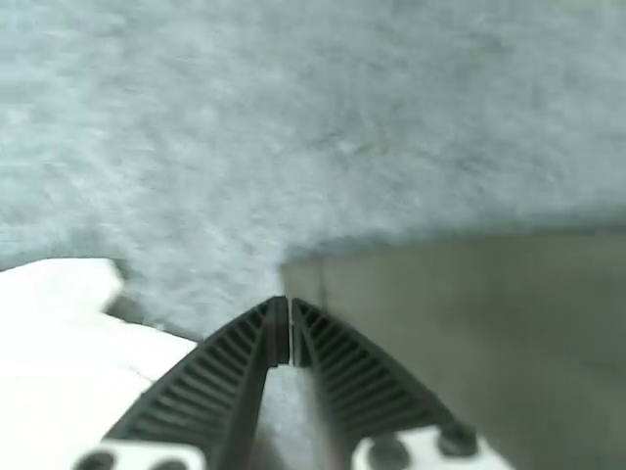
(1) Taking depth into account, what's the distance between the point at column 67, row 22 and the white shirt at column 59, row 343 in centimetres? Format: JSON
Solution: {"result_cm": 13.9}
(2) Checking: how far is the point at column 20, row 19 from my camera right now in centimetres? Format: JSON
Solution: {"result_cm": 19.3}
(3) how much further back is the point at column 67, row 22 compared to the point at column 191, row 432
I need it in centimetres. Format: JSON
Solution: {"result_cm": 11.1}
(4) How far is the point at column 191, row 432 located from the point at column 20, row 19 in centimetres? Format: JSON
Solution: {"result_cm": 20.3}
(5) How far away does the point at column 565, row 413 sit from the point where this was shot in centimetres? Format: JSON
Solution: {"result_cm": 19.2}
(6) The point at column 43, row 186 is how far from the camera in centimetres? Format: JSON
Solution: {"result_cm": 20.4}
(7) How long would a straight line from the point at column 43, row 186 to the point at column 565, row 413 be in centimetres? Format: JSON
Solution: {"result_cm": 25.5}
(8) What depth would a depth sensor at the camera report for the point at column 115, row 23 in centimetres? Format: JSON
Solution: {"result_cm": 19.1}
